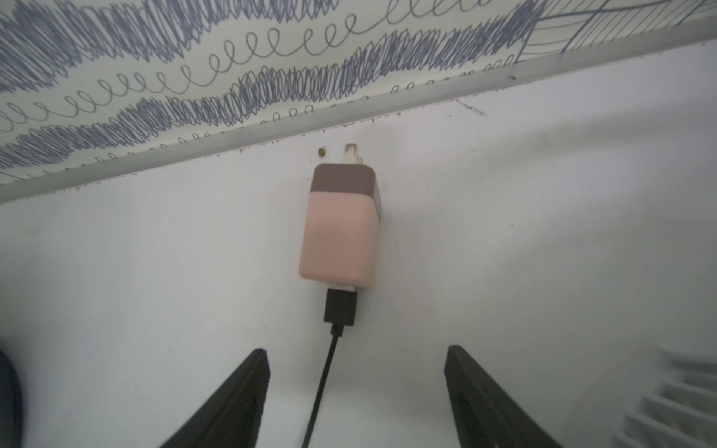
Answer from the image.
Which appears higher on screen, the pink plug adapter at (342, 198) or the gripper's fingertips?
the pink plug adapter at (342, 198)
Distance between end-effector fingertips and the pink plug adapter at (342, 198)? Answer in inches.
2.4 inches
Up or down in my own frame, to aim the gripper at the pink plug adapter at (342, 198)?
up
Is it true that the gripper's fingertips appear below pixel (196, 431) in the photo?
no
